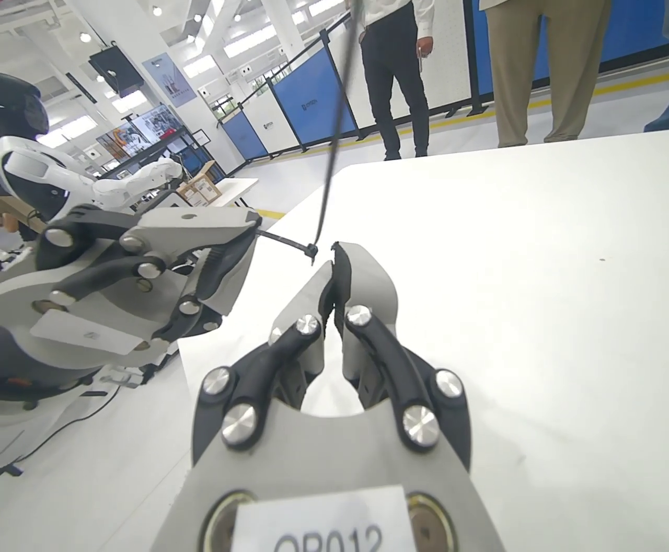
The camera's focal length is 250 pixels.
Would you say the surface at (527, 318) or the surface at (262, 100) is farther from the camera? Return JSON.
=> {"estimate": "surface at (262, 100)"}
Need depth of the surface at (154, 504) from the camera. [cm] Return JSON.
=> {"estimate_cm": 91}
Is the surface at (318, 181) or is the surface at (111, 57) the farther one from the camera? Return JSON.
=> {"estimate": "surface at (111, 57)"}
The surface at (71, 453) — depth (cm)? Return JSON.
=> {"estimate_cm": 135}
How far into the scene is the surface at (603, 149), counting from the camera (cm)? Return JSON.
=> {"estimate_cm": 29}
